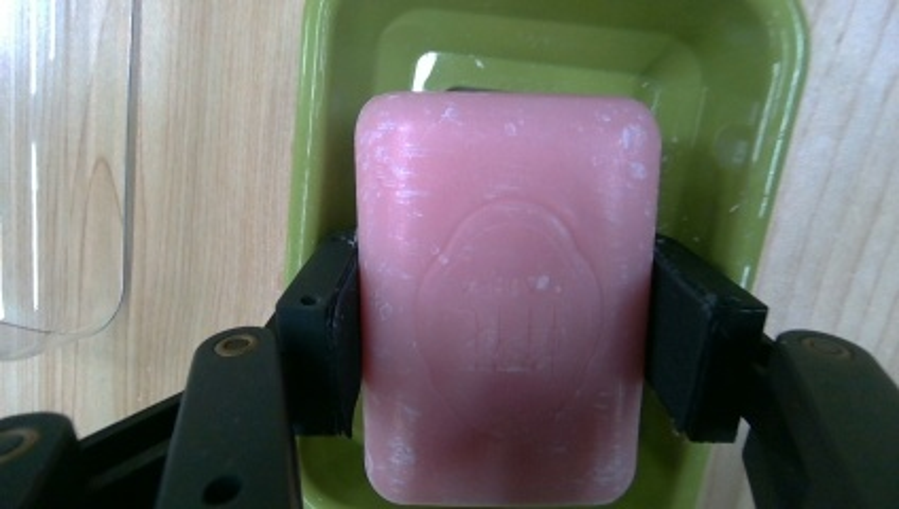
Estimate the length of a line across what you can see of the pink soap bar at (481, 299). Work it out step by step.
Real size ≈ 5.2 cm
Opposite edges: (363, 299), (647, 299)
Size in the image = 647 − 363 = 284 px
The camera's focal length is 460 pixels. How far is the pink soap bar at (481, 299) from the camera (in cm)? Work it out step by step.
Distance = focal length × real size / size in the image = 460 × 5.2 / 284 = 8.4 cm
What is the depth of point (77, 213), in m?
0.141
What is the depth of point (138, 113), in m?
0.134
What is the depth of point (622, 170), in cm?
7.8
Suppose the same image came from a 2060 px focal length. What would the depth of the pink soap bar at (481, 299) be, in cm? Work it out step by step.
Distance = focal length × real size / size in the image = 2060 × 5.2 / 284 = 37.7 cm
